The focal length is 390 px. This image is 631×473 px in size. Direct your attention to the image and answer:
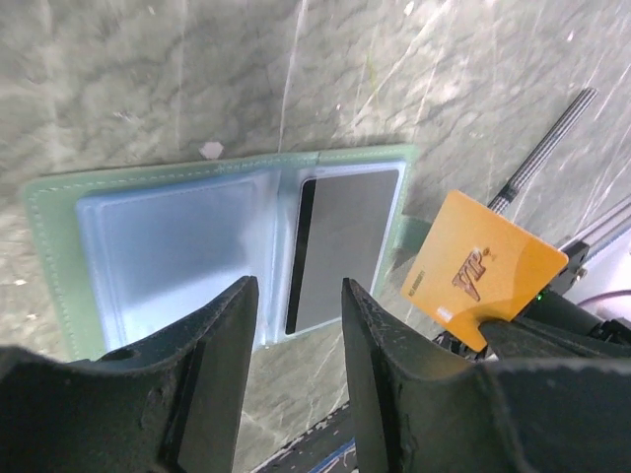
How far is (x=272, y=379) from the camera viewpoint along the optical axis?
22.6 centimetres

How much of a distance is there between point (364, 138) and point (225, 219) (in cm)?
7.3

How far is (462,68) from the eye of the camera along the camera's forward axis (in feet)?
0.615

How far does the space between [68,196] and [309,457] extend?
26.7cm

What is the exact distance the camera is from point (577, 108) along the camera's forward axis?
25.9 cm

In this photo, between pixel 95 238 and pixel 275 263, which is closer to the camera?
pixel 95 238

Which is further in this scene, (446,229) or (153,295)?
(446,229)

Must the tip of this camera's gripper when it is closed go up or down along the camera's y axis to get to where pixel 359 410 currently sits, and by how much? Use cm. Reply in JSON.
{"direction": "down", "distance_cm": 2.2}

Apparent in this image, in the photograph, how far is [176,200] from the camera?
13.4cm

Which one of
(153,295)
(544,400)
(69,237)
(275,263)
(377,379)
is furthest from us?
(275,263)

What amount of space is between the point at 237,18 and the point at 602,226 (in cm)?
46.9

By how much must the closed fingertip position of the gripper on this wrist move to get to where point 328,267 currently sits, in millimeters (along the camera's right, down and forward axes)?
(6, -5, 43)

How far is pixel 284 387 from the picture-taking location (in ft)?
0.776

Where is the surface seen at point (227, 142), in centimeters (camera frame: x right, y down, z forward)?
(-3.2, -3.5, 14.0)

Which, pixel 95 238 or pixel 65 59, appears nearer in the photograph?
pixel 65 59

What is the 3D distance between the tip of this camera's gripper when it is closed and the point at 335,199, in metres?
0.044

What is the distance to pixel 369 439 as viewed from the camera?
0.077m

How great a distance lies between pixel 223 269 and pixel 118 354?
8.5 cm

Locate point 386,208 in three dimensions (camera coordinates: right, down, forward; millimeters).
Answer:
(37, -15, 195)

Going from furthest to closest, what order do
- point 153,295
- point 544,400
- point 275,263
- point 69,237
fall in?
point 275,263 → point 153,295 → point 69,237 → point 544,400

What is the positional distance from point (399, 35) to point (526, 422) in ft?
0.533

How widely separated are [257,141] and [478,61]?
0.407 feet

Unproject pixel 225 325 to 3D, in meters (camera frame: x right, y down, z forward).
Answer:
(-0.022, 0.022, 0.097)

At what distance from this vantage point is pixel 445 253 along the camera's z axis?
190mm

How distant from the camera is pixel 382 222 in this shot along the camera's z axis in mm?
199

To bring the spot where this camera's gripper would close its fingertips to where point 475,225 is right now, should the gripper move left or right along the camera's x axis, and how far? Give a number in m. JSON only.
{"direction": "right", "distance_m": 0.070}

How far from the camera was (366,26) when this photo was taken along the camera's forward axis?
0.485 feet
